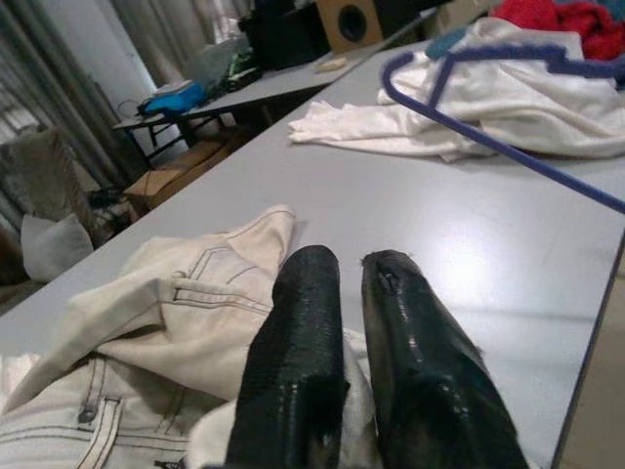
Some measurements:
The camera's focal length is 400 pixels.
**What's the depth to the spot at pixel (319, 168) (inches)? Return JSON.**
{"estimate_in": 23.2}

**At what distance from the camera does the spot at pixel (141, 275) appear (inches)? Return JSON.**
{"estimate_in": 11.6}

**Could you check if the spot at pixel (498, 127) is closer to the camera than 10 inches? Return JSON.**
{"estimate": false}

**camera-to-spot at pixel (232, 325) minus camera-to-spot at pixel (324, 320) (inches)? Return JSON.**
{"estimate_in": 5.9}

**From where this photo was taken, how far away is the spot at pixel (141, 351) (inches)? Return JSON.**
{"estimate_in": 8.8}

